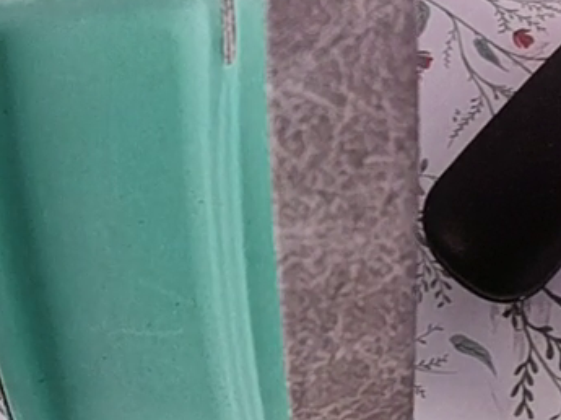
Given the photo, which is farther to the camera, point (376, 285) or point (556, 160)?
point (556, 160)

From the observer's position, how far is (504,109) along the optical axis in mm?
210

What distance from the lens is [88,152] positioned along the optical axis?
0.124m

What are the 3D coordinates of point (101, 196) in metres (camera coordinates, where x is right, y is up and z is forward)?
(-0.043, 0.003, 0.128)

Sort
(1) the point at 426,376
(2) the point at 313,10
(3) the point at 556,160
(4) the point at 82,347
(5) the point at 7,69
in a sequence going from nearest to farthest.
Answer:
(2) the point at 313,10 < (5) the point at 7,69 < (4) the point at 82,347 < (3) the point at 556,160 < (1) the point at 426,376

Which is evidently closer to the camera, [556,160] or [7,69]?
[7,69]

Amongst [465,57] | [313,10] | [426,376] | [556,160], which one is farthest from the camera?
[465,57]

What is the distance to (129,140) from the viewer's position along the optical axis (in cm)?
12.6

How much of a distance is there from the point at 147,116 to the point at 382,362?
0.279ft

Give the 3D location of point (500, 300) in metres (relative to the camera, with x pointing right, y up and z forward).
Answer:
(0.084, -0.035, 0.200)

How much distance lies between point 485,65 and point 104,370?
213 mm

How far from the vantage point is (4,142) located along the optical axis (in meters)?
0.117

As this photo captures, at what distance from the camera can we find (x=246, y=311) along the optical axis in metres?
0.133

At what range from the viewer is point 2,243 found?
12.1 cm

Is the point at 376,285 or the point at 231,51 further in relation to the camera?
the point at 231,51

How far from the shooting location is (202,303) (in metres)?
0.141

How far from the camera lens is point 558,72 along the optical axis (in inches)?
8.03

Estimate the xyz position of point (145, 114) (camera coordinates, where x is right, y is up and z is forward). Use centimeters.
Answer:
(-3.1, 2.2, 12.5)

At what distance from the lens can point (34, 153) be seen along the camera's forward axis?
12.1 centimetres

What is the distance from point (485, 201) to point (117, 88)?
0.468ft

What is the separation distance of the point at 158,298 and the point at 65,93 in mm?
55

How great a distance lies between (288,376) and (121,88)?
0.083 meters
